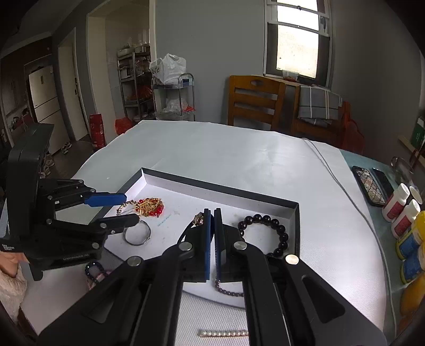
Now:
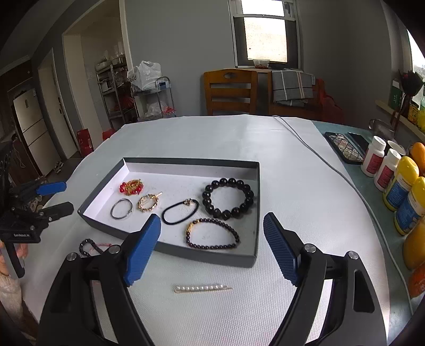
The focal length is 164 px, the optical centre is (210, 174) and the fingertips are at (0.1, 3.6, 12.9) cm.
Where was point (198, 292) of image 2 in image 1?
[223, 337]
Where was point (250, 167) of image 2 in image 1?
[287, 206]
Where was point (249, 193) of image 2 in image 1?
[284, 236]
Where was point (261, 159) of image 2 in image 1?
[293, 192]
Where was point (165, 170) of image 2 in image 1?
[191, 192]
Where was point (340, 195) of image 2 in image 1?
[362, 242]
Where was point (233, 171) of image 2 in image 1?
[268, 207]
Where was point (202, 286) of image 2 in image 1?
[229, 332]
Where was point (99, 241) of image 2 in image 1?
[108, 266]
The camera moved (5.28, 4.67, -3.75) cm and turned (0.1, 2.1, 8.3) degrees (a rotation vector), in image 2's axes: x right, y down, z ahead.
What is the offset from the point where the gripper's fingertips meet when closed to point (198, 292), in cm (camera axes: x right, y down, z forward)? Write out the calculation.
Match in image 1: (223, 337)
Lens distortion: too large to triangulate
Depth ~ 15.6 cm
Right of the camera ~ -1.5 cm
Down from the camera ~ 13.9 cm
From the fingertips = (right, down, depth) - fingertips = (-1.5, 13.9, 15.6) - (0.1, 3.6, 12.9) = (-1.6, 10.3, 2.7) cm
Is that point where the fingertips would close? no
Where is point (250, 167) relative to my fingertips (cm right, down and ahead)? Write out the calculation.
Match in image 1: (287, 206)
Lens distortion: too large to triangulate
Depth ~ 28.0 cm
Right of the camera = (x - centre x) * depth / focal length = (250 - 210) * 28.0 / 164 = 6.8 cm
Down from the camera = (y - centre y) * depth / focal length = (167 - 174) * 28.0 / 164 = -1.2 cm
From the fingertips = (right, down, depth) - fingertips = (6.8, -1.2, 28.0) - (0.1, 3.6, 12.9) = (6.7, -4.8, 15.1) cm
Is that point where the fingertips would close? no
